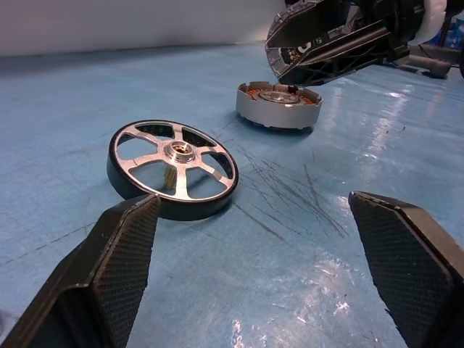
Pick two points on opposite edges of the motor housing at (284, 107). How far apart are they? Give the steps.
Physical span: about 8.8 cm
Edges: (236, 99), (318, 114)
Span in pixels = sqrt((318 - 236)^2 + (114 - 99)^2) = 83 px
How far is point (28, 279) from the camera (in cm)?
12.6
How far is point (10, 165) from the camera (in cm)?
20.0
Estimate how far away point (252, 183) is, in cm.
21.3
